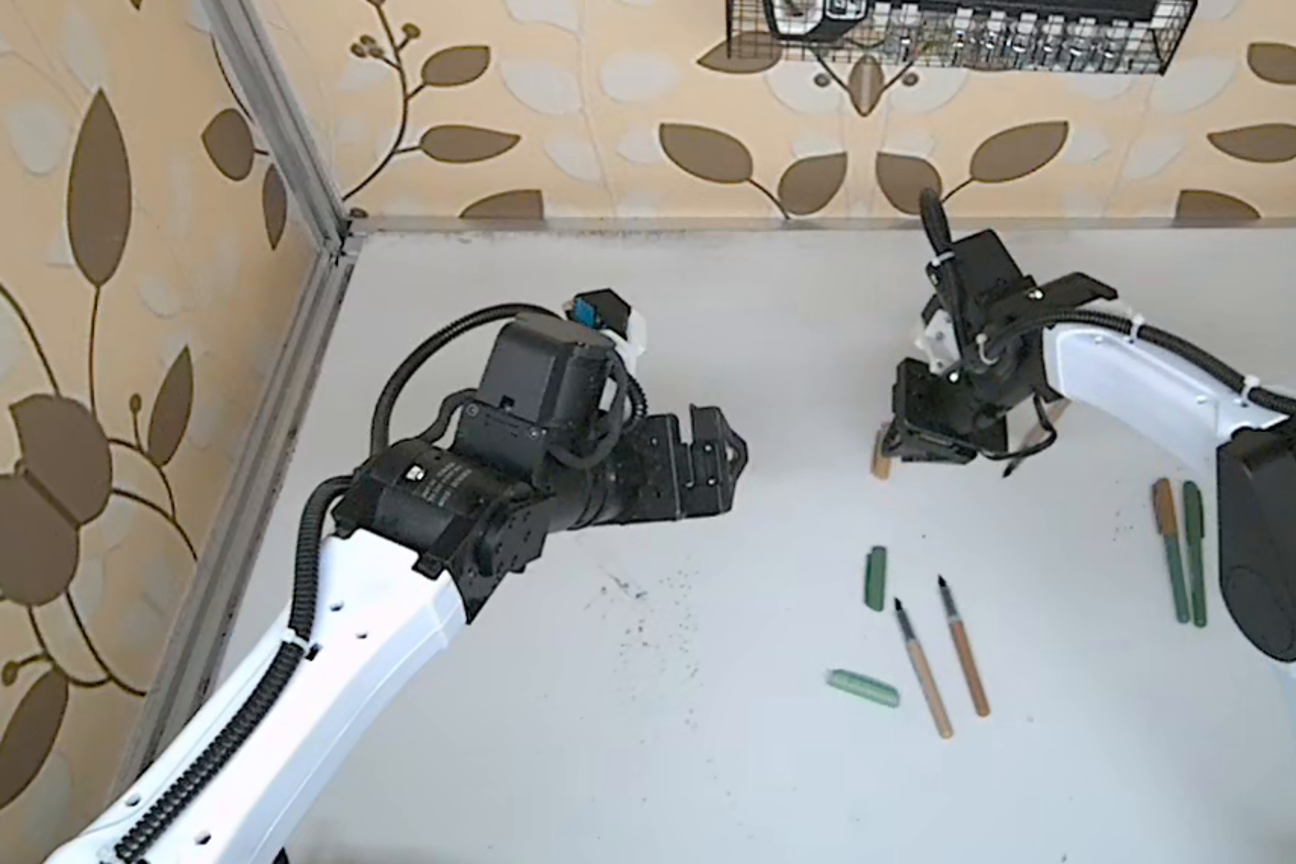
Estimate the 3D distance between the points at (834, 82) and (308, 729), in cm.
83.8
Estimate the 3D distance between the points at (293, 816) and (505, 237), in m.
0.857
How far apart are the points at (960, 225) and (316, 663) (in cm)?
92.6
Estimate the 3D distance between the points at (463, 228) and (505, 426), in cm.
74.5
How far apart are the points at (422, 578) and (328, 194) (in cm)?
87.1
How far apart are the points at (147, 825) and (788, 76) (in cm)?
87.9
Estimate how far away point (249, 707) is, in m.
0.449
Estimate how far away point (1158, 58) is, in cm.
92.0
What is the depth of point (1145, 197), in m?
1.247
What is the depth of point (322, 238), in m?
1.277
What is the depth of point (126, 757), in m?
0.926
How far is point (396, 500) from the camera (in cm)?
52.7
